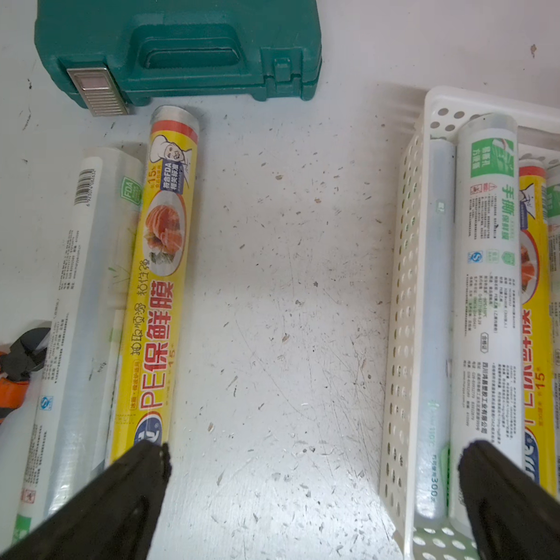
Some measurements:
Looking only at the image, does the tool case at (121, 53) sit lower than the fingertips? No.
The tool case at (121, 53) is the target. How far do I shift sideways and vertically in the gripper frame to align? 16.3 cm left; 12.8 cm up.
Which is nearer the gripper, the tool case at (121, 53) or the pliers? The pliers.
